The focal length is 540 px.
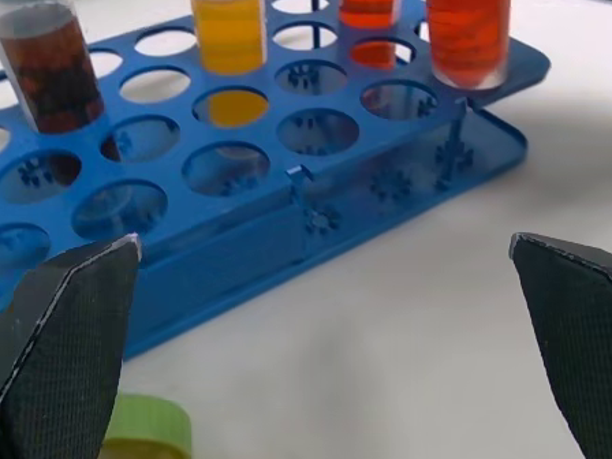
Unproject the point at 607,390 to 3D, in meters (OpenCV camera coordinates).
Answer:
(0.041, 0.022, 0.077)

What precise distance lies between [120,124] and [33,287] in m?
0.134

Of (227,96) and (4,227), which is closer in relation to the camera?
(4,227)

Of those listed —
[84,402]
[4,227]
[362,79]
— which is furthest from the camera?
[362,79]

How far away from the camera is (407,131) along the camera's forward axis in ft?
0.599

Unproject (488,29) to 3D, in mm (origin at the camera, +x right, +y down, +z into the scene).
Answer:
(63, -70, 188)

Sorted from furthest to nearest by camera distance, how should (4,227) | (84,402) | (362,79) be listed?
(362,79) → (4,227) → (84,402)

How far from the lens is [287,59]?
8.72 inches

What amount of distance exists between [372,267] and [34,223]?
114 mm

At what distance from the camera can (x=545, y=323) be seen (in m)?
0.094

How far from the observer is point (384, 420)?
157mm

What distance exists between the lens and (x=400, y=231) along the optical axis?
0.696ft

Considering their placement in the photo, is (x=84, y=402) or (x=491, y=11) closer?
(x=84, y=402)

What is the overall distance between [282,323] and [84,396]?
0.113 metres

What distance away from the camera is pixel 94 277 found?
0.078m

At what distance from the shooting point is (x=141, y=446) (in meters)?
0.128

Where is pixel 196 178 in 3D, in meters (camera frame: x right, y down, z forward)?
(-0.037, -0.017, 0.181)

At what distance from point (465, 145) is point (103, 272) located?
0.195 meters

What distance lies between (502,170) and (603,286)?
6.44 inches

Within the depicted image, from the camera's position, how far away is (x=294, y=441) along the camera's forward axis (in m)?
0.153

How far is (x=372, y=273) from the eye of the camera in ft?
0.649

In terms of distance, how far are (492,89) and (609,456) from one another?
153mm
